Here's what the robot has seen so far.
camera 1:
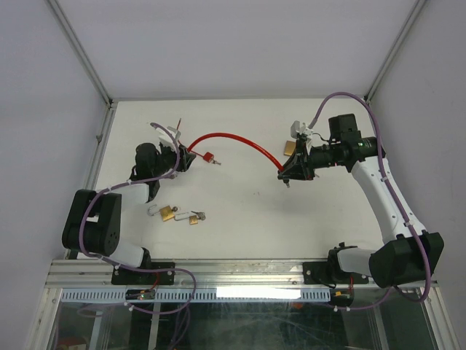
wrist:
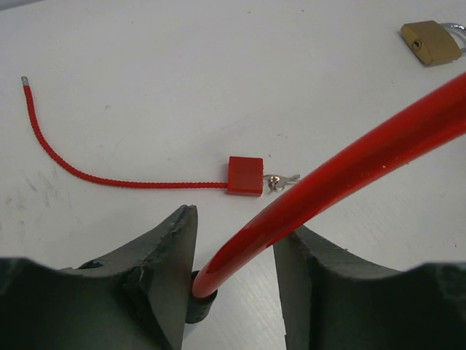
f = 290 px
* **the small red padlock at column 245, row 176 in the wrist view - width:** 3.0 centimetres.
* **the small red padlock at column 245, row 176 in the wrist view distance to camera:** 24.8 centimetres.
